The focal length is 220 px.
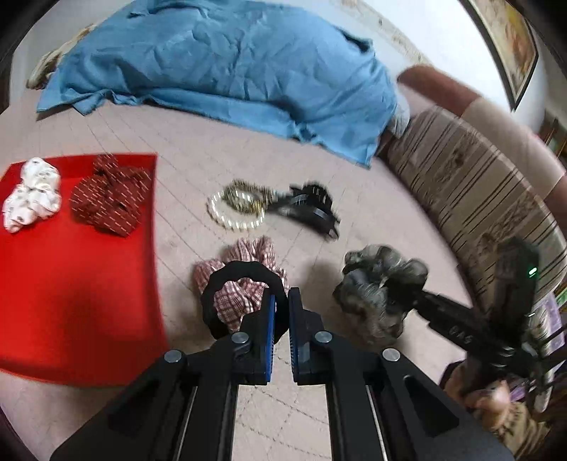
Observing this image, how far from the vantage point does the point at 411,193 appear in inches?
25.95

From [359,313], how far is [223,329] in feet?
0.39

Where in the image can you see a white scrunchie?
(32, 195)

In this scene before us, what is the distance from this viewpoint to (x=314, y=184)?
11.17 inches

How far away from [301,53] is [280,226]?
0.45 m

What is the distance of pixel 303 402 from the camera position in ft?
0.47

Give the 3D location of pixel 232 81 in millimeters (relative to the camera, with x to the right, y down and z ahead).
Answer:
(-112, -356, 391)

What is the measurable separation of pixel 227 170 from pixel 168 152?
0.322 feet

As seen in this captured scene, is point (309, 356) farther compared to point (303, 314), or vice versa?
point (303, 314)

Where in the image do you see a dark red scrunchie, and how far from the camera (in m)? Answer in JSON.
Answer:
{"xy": [110, 195], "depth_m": 0.158}

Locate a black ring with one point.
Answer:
[245,273]

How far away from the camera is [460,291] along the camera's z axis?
1.276 ft

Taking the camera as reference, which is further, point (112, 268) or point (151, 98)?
point (151, 98)

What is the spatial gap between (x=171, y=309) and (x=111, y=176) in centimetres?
14.7

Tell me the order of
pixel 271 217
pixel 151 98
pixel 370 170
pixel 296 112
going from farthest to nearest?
1. pixel 370 170
2. pixel 296 112
3. pixel 151 98
4. pixel 271 217

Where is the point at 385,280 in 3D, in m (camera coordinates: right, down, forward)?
(0.098, 0.040, 0.187)

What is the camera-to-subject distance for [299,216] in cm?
29.5

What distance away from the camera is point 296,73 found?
1.362 ft

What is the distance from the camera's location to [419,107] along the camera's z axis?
1.965ft

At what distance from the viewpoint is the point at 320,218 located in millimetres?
283
